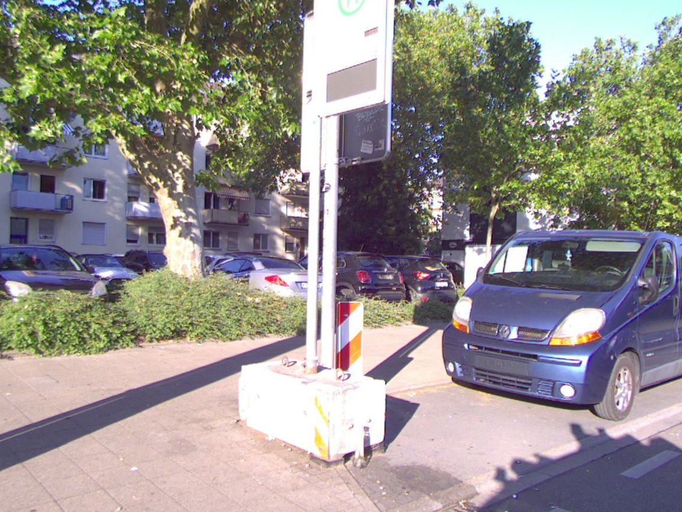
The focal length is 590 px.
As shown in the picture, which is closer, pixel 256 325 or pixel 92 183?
pixel 256 325

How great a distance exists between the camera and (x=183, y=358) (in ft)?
24.2

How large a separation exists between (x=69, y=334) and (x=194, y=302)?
2.30 metres

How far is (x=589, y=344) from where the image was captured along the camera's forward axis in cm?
592

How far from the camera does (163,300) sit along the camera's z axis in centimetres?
893

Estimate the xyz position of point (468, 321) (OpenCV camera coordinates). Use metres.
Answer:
(1.42, 0.71, 6.86)

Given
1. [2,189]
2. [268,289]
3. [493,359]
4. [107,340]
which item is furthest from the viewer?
[2,189]

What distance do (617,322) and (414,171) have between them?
34.6 m

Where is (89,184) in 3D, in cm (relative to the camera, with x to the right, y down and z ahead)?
(-1643, -449, 3742)

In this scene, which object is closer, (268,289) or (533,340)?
(533,340)

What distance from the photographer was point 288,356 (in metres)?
8.03

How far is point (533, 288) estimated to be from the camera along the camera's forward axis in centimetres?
666

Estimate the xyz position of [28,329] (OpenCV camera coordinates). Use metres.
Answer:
(-3.88, 0.88, 7.00)

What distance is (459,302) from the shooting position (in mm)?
7115

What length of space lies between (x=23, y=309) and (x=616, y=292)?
681cm

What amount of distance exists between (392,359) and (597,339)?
3.00m

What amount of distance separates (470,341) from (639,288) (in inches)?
67.8

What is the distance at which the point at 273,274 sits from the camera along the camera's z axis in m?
12.5

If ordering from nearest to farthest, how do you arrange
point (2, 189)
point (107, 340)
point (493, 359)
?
point (493, 359) → point (107, 340) → point (2, 189)

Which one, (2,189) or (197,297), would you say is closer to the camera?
(197,297)

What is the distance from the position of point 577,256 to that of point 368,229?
82.5ft

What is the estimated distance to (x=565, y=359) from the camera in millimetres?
5899

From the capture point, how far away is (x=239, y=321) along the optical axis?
9.56 meters
